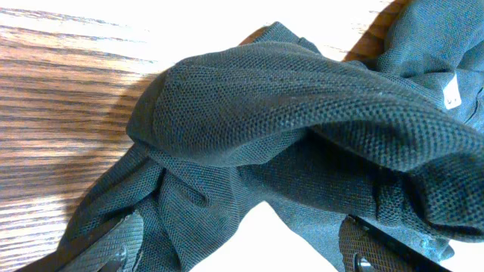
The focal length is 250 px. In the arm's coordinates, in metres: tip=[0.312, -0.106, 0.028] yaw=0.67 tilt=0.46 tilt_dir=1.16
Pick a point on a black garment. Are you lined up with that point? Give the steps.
Black garment: at (323, 109)
Spot straight below the gripper: (226, 203)
Offset right in the picture ≈ 0.013 m
Offset up in the picture ≈ 0.047 m
Picture right, in the arm's axes = (cos(yaw), sin(yaw)) = (cos(0.67), sin(0.67)) = (0.784, 0.621)
Picture up, in the arm's axes = (-sin(yaw), cos(yaw)) = (-0.621, 0.784)
Move = offset right × picture right + offset up × picture up = 0.013 × (0.784, 0.621) + 0.047 × (-0.621, 0.784) = (-0.019, 0.045) m
New position = tip + move = (0.312, -0.106) + (-0.019, 0.045) = (0.293, -0.061) m
Length of the move = √((-0.019)² + 0.045²) = 0.049 m
Lined up (within 0.02 m)? 0.049 ≥ 0.02, so no
